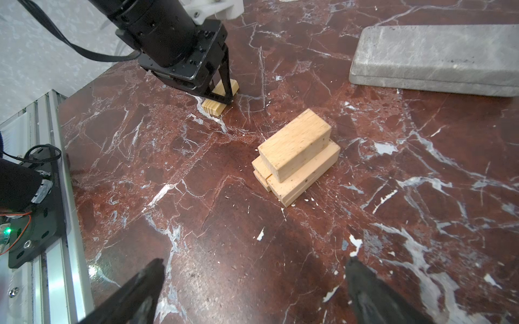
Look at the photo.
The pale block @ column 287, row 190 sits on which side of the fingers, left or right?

Relative to the end effector, the pale block @ column 287, row 190 falls on the right.

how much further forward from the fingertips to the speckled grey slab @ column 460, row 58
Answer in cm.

The forward offset of the speckled grey slab @ column 460, row 58 from the gripper's fingertips along the gripper's pointing direction is 14.4 cm.

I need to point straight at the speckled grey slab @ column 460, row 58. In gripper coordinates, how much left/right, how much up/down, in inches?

To center the speckled grey slab @ column 460, row 58 on the tool axis, the gripper moves 8.3 in right and 3.6 in up.

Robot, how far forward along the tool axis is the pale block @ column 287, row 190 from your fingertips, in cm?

The pale block @ column 287, row 190 lies ahead of the gripper tips, along the gripper axis, by 8.1 cm.

